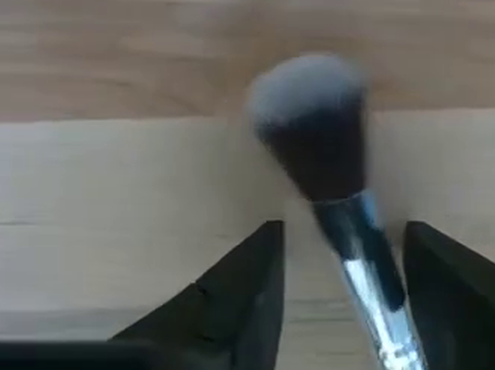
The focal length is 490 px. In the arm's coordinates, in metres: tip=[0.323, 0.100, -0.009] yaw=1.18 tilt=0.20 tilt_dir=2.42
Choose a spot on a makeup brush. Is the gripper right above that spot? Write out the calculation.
Makeup brush: pixel (336, 211)
Spot straight below the gripper: (347, 245)
Offset right in the image ≈ -0.004 m
Offset up in the image ≈ 0.009 m
Image right, in the arm's axes = (cos(yaw), sin(yaw)) = (cos(1.18), sin(1.18)) = (0.381, 0.925)
Image up, in the arm's axes = (-sin(yaw), cos(yaw)) = (-0.925, 0.381)
Move = offset right × image right + offset up × image up = -0.004 × (0.381, 0.925) + 0.009 × (-0.925, 0.381) = (-0.010, 0.000) m
Goal = tip + move = (0.323, 0.100) + (-0.010, 0.000) = (0.313, 0.100) m
Length of the move = √((-0.010)² + 0.000²) = 0.010 m
Lined up (within 0.02 m)? 0.010 < 0.02, so yes
